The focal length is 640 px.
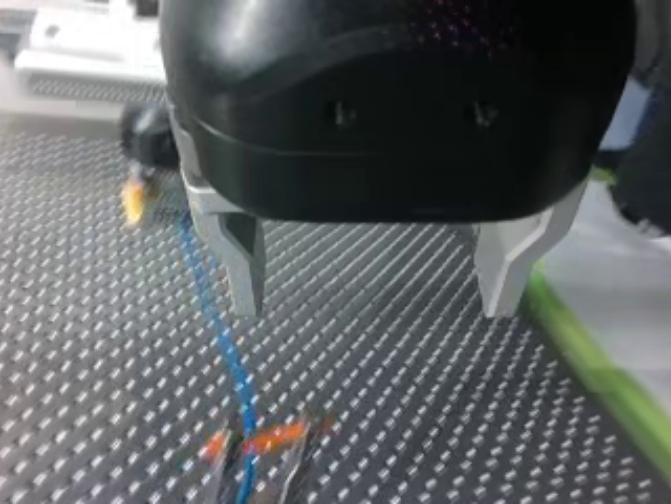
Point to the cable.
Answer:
(225, 347)

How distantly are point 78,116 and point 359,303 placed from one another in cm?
43.4

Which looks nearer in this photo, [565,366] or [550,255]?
[565,366]

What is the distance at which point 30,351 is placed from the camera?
1.401ft

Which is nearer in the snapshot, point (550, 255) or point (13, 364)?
point (13, 364)

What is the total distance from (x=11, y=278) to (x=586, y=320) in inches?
19.89

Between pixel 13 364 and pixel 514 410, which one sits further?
pixel 514 410

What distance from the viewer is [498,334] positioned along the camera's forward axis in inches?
21.86

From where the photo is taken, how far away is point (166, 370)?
435mm

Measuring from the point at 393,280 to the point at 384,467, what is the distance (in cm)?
22.1

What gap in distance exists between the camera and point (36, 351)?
1.392ft

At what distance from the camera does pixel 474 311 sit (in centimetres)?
58.0

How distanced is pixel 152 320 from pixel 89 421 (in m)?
0.10

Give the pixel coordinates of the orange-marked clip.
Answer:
[256, 446]

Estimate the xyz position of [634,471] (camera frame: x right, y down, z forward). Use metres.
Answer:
(0.211, 0.155, 0.451)

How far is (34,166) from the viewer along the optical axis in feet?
2.08

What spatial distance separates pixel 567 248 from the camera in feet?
2.43

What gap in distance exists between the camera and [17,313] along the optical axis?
1.482 feet

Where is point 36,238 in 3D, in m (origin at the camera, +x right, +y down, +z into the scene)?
(-0.250, -0.011, 0.532)
